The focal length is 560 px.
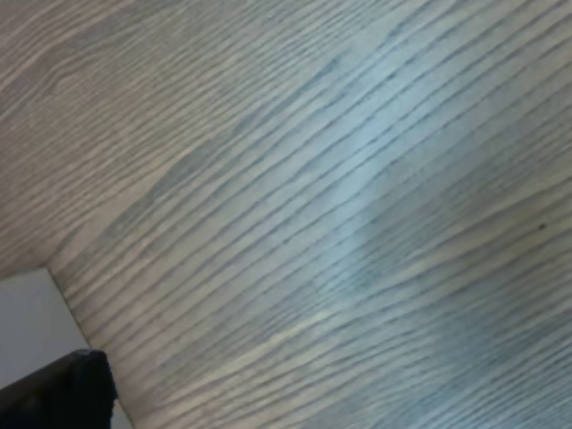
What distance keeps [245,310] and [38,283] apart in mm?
127

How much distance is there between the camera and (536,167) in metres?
0.29

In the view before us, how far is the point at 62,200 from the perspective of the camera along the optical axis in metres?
0.37

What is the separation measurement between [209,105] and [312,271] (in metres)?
0.12

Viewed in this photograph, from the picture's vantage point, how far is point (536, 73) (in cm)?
28.7

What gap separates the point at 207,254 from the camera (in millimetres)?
348

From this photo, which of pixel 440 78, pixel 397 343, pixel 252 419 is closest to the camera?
pixel 440 78

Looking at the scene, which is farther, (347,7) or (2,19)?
(2,19)

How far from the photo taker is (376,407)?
0.33 metres

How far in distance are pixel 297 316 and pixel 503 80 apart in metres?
0.18

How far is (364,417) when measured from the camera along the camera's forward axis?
1.094 feet

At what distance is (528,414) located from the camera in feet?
1.01

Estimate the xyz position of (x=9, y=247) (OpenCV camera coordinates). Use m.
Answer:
(-0.172, 0.020, 0.382)

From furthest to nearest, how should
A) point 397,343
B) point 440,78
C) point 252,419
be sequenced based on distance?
point 252,419, point 397,343, point 440,78

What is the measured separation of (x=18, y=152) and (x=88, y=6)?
0.333 ft

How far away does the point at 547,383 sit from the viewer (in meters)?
0.30

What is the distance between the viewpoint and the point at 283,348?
13.47 inches

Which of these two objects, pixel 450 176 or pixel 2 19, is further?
pixel 2 19

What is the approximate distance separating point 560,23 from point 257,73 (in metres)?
0.17

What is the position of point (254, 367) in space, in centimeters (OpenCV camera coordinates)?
(-1.7, 9.1, 34.8)

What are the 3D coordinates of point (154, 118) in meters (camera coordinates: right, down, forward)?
(-0.077, -0.059, 0.348)

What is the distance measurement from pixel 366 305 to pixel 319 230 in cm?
5.2

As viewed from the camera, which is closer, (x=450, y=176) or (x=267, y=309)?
(x=450, y=176)
